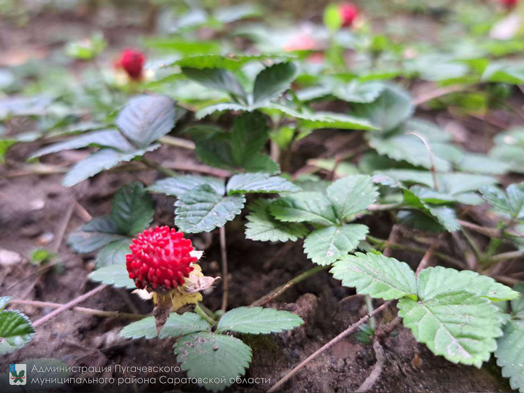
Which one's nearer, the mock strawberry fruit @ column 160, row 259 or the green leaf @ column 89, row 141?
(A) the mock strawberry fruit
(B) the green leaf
A
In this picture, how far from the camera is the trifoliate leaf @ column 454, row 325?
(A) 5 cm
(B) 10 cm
B
